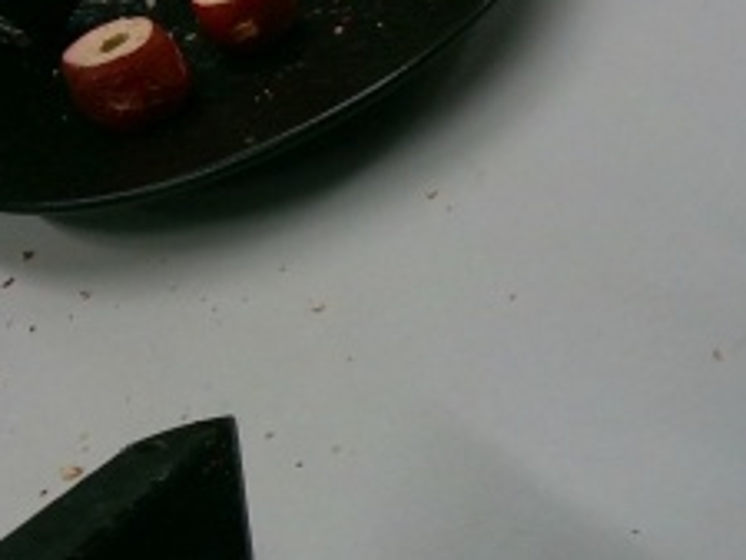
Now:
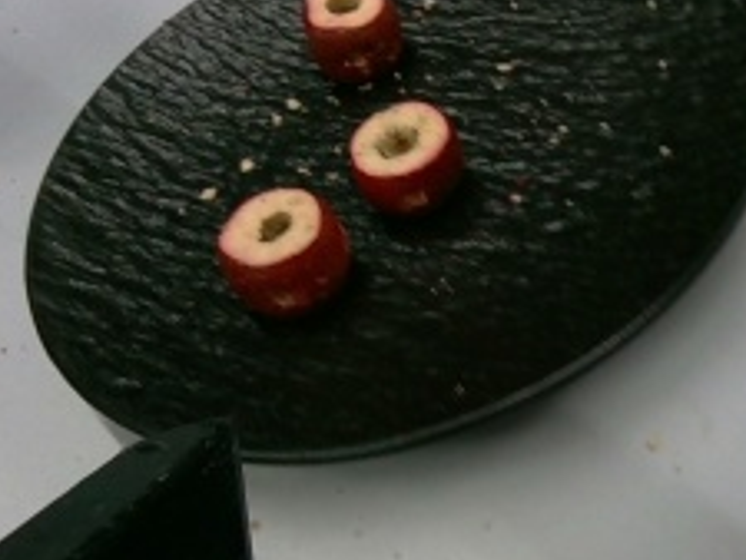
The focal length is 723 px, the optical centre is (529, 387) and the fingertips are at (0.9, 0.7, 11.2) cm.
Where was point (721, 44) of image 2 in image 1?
out of view
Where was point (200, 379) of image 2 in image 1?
[40, 171]
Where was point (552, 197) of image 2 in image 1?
[367, 26]
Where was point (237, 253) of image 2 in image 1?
[75, 60]
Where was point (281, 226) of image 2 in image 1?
[118, 41]
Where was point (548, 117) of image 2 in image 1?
out of view
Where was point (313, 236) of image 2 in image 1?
[142, 43]
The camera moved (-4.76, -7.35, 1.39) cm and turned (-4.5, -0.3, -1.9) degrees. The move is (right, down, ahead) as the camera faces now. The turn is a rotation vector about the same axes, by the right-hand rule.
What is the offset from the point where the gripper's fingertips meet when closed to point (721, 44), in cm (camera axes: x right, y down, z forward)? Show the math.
Match in image 1: out of view, so can't triangulate
Depth ~ 18.5 cm
Right of the camera = (x - centre x) * depth / focal length = (721 - 529) * 18.5 / 723 = 4.9 cm
Down from the camera = (y - centre y) * depth / focal length = (44 - 387) * 18.5 / 723 = -8.8 cm
Offset = (right, down, depth) - fingertips = (4.9, -8.8, 18.5) - (0.9, 0.7, 11.2) = (4.0, -9.5, 7.3) cm
Would the fingertips close on that exact spot? no
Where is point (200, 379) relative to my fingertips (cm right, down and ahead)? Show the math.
Match in image 1: (40, 171)
Lens distortion: small
With the camera's turn undone = (40, 171) rotated by (4.5, 0.3, 1.9) degrees = (40, 92)
Disparity in y = 92 - 379 = -287 px
Pixels from centre = 92 - 387 = -295 px
Depth = (focal length * move down - pixels from centre * move ahead) / disparity = (723 * (-7.35) - (-295) * 1.39) / (-287) = (-5314.05 - (-410.05)) / (-287) = -4904 / (-287) = 17.1 cm
Right of the camera = (x - centre x) * depth / focal length = (200 - 529) * 17.1 / 723 = -7.8 cm
Down from the camera = (y - centre y) * depth / focal length = (379 - 387) * 17.1 / 723 = -0.2 cm
Offset = (right, down, depth) - fingertips = (-7.8, -0.2, 17.1) - (0.9, 0.7, 11.2) = (-8.7, -0.9, 5.9) cm
Would the fingertips close on that exact spot? no
